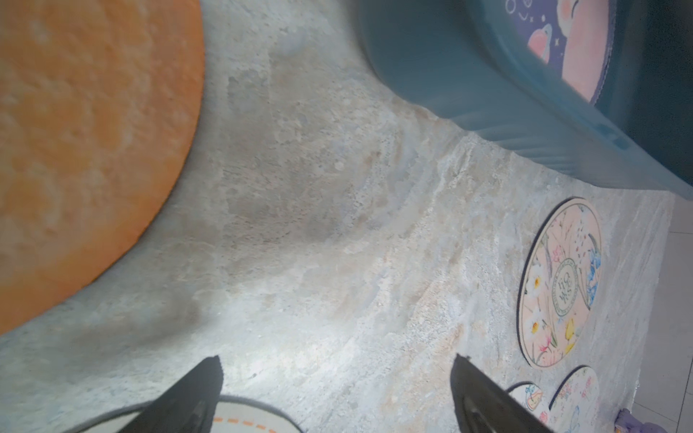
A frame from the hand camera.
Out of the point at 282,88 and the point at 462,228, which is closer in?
It's the point at 282,88.
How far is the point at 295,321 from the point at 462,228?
It's about 13.3 cm.
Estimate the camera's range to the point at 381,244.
Around 14.7 cm.
